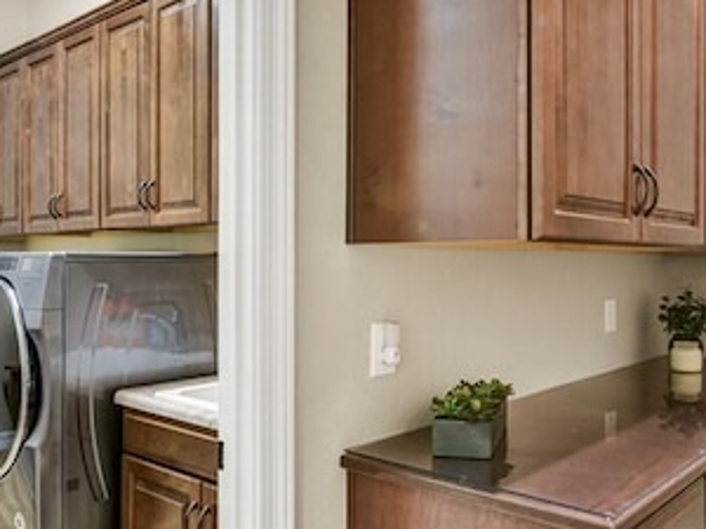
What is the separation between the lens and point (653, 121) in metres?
1.56

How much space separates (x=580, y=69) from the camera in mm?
1320

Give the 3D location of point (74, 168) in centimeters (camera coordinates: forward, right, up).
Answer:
(336, -118, 42)

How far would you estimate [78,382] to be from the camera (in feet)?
7.42

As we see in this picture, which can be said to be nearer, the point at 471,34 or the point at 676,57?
the point at 471,34

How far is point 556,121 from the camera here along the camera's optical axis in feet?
4.12

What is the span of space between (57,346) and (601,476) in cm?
161

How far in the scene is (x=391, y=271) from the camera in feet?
5.33

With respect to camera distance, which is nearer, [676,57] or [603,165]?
[603,165]

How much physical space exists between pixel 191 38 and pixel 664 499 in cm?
219

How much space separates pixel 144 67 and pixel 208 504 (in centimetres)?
171

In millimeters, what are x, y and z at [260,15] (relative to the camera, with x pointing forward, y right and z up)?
(1382, -162, 467)

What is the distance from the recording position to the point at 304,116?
4.80 ft

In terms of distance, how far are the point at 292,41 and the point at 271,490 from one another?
2.83ft

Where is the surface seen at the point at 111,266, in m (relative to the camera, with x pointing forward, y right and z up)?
(2.34, -0.71, -0.01)

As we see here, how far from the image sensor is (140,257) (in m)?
2.39

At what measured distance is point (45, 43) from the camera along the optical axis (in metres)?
3.54

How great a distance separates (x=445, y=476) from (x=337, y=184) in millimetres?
637

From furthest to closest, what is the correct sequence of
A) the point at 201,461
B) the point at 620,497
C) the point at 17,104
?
the point at 17,104 → the point at 201,461 → the point at 620,497

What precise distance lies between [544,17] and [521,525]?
0.90 meters

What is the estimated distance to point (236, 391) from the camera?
4.63 ft

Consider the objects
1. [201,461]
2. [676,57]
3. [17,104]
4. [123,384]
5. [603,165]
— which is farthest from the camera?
[17,104]
